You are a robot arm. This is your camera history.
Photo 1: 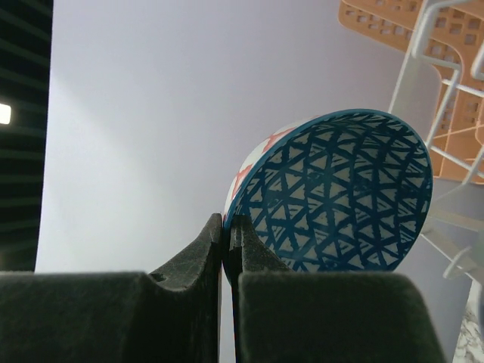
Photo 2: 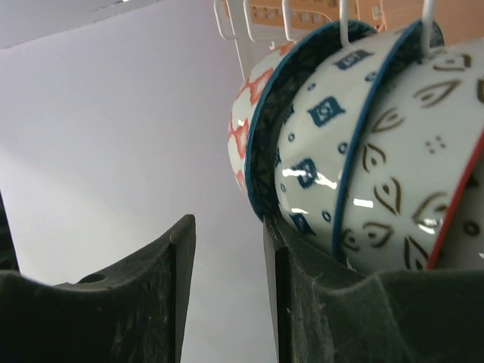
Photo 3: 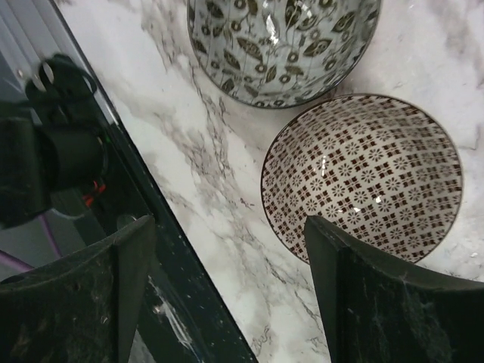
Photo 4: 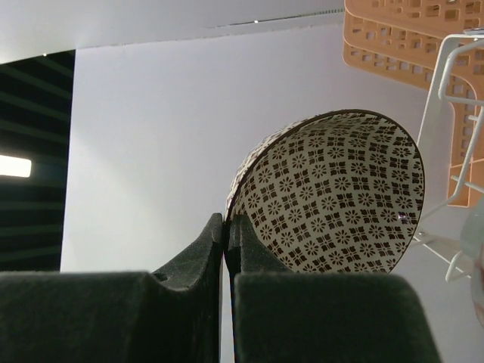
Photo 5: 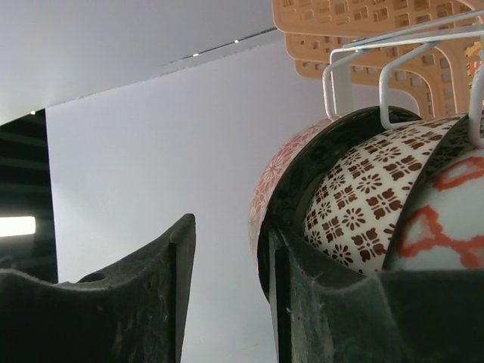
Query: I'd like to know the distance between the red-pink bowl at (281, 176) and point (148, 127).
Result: 58.1 centimetres
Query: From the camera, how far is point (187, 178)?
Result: 61.6 centimetres
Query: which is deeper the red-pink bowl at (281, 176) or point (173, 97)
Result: Point (173, 97)
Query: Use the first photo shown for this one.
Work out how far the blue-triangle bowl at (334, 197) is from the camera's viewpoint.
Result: 19.6 centimetres
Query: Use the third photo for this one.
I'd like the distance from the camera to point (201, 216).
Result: 29.0 centimetres
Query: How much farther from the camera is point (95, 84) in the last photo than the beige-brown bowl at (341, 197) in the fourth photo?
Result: 45.3 centimetres
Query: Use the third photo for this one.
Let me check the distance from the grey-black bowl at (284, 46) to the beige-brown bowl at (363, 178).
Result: 11.6 centimetres
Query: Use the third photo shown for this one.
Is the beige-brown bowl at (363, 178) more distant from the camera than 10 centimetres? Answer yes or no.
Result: Yes
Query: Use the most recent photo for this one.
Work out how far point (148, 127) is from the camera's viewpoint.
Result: 65.2 centimetres
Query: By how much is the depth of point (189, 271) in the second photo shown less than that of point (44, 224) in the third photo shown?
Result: 23.3 centimetres
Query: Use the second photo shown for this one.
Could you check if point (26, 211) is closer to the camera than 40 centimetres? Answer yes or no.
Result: No
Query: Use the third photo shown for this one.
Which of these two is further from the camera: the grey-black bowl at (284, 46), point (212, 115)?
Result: Point (212, 115)
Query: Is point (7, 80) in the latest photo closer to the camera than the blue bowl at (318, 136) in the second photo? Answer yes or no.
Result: No
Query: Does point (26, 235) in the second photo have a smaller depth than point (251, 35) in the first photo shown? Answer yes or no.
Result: No
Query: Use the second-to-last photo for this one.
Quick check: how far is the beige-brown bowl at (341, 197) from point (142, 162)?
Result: 56.6 centimetres
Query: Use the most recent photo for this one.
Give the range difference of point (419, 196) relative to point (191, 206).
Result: -52.6 centimetres
